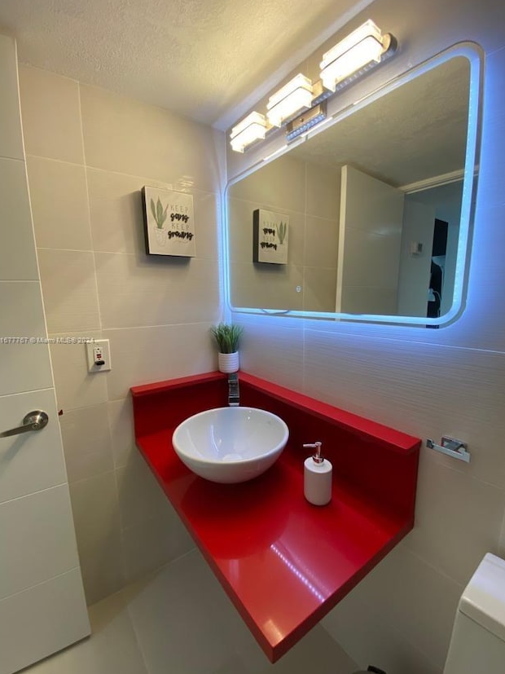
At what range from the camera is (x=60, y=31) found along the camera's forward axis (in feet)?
2.85

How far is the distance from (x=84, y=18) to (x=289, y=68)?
65 cm

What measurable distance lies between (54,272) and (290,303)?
36.4 inches

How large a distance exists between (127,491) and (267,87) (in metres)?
1.83

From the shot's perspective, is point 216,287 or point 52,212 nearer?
point 52,212

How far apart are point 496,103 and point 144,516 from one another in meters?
1.91

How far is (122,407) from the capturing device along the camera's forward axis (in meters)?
1.28

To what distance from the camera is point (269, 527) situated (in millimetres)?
826

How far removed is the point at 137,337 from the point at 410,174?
1165mm

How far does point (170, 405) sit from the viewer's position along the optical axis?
4.52ft

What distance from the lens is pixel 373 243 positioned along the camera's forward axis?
38.8 inches

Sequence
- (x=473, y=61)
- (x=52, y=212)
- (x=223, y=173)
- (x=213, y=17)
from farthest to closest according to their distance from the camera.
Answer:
(x=223, y=173), (x=52, y=212), (x=213, y=17), (x=473, y=61)

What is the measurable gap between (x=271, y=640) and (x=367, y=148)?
4.25 feet

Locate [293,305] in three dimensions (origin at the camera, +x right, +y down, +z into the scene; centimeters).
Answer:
(17, -13, 122)

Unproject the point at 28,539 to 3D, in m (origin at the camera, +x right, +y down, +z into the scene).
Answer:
(-0.79, 0.72, 1.01)

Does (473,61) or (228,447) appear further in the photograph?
(228,447)

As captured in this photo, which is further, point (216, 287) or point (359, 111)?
point (216, 287)

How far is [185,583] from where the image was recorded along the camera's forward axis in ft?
4.66

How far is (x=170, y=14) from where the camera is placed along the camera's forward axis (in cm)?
83

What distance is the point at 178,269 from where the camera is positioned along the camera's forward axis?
1349 millimetres

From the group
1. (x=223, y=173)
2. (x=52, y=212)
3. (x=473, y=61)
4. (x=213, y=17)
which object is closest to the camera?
(x=473, y=61)

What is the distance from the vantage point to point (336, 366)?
1.01 metres

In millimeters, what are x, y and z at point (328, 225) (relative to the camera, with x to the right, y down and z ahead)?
(288, -422, 1096)
